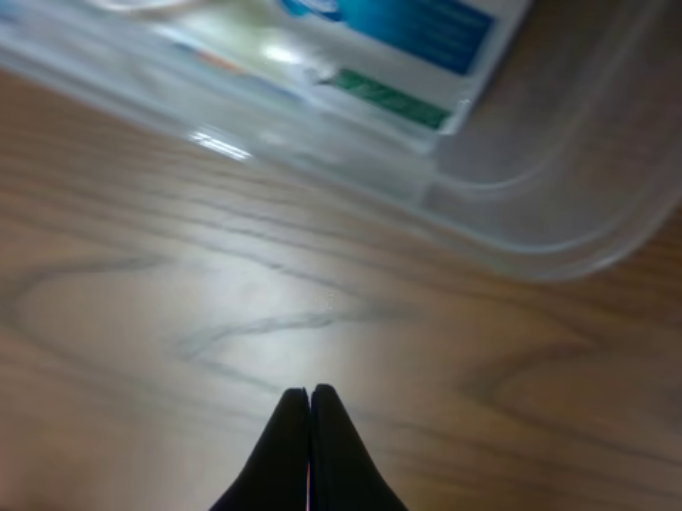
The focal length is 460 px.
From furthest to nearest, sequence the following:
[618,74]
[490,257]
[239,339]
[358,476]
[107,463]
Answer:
[107,463]
[239,339]
[490,257]
[618,74]
[358,476]

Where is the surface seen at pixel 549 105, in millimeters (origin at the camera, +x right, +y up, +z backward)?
(76, 55, -173)

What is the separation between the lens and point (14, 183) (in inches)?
7.54

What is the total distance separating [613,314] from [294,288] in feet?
0.452

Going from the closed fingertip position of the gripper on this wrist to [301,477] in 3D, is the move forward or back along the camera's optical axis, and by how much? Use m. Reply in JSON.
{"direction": "back", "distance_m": 0.029}

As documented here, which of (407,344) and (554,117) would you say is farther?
(407,344)

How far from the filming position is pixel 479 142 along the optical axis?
179 millimetres

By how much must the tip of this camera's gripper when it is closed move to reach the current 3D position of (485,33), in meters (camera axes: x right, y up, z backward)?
(0.040, 0.086, -0.015)

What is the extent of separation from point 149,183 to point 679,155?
0.206m

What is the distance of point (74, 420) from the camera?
9.64 inches

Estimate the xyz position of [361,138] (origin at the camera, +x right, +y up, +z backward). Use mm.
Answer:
(8, 45, -179)

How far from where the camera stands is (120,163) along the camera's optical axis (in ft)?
0.612

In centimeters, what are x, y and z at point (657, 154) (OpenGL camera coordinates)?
(11.7, 3.8, -17.8)

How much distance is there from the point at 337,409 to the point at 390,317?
0.432 feet

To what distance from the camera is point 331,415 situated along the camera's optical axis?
0.079 meters

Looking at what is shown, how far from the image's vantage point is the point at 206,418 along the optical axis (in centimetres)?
23.9

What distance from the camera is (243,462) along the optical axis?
25.1 cm

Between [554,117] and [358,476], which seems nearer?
[358,476]

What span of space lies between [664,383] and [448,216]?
130 mm

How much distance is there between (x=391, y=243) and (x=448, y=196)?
0.030 metres

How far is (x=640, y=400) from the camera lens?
0.731ft

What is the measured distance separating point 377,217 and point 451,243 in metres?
0.033

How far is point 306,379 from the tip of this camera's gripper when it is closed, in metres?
0.135

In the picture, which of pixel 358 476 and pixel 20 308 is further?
pixel 20 308

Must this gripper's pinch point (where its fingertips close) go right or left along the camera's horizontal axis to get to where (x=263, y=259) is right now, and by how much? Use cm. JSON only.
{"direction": "left", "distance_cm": 2.7}

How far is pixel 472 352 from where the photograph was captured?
21.6 cm

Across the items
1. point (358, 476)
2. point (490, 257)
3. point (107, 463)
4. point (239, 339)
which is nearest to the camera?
point (358, 476)
